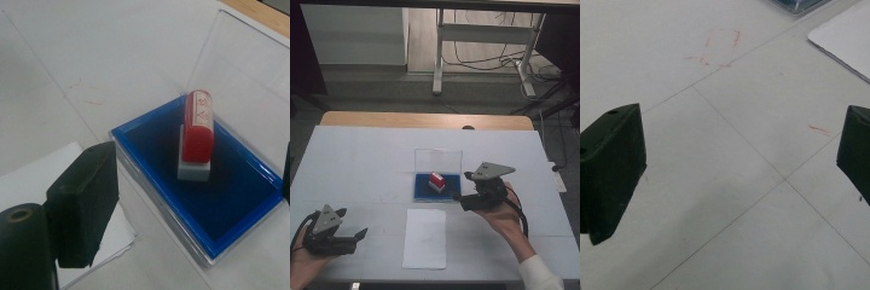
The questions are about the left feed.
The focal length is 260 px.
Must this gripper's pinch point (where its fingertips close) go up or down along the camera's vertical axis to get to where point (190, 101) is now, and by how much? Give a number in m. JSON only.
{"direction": "up", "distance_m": 0.037}

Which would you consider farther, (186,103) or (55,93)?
(55,93)

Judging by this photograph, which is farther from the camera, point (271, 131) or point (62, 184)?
point (271, 131)

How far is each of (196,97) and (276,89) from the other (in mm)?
76

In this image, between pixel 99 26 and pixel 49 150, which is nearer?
pixel 49 150

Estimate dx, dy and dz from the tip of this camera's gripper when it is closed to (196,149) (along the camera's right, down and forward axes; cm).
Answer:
(1.2, -0.4, 6.2)

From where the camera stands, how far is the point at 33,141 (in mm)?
252

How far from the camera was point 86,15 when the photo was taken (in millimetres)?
395

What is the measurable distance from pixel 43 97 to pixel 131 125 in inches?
4.39

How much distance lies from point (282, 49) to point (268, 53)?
0.01 m

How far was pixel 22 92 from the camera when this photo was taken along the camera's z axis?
296 millimetres

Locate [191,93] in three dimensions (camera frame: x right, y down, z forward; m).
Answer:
(0.034, -0.037, 0.185)

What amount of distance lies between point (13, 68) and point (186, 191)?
25.3 centimetres

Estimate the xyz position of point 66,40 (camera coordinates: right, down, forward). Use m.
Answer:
(-0.099, -0.136, 0.354)

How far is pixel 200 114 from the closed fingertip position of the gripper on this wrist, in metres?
0.06

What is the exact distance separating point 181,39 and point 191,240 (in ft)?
0.89

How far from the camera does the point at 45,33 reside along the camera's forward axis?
368 millimetres

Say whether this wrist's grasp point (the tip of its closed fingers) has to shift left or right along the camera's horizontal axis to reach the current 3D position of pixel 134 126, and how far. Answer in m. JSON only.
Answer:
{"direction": "left", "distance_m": 0.031}

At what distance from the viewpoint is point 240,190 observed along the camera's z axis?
0.626 feet

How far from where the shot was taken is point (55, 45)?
1.144 feet

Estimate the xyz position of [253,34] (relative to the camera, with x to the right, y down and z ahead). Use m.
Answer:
(0.083, -0.085, 0.193)

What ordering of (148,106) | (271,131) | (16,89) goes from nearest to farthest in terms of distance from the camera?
(271,131), (148,106), (16,89)

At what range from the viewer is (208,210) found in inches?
7.18

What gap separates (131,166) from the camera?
0.731 feet

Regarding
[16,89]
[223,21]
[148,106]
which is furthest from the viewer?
[16,89]

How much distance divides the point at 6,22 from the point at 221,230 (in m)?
0.39

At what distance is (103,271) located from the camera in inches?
7.02
